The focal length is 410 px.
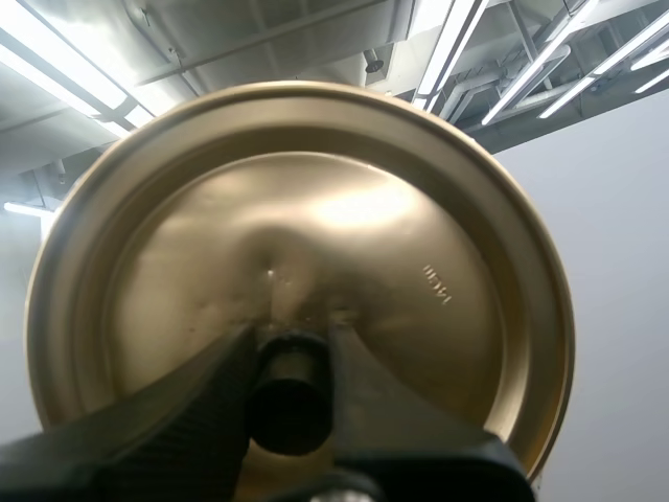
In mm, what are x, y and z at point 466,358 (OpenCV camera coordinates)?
(43, 38, 141)

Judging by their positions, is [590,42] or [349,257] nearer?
[349,257]

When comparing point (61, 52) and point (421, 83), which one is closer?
point (61, 52)

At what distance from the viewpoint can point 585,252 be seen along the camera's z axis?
498 mm

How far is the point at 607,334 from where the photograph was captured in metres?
0.49

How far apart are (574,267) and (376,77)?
3930 mm

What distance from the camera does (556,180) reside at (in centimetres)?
50.5

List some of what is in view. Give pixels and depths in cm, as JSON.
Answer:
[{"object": "golden lid", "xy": [315, 252], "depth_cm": 13.6}]

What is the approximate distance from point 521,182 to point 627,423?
0.32m

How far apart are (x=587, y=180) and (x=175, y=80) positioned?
7.113ft

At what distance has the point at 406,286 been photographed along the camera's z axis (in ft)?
0.45

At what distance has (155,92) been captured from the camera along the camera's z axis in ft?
7.12

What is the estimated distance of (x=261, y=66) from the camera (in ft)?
7.61

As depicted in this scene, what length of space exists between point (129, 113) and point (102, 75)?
0.32 meters

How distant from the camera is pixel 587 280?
49.6 cm

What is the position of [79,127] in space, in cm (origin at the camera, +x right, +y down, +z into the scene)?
(-147.0, -69.0, 225.9)

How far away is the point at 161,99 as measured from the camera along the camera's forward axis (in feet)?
7.45

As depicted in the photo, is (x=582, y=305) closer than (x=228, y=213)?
No
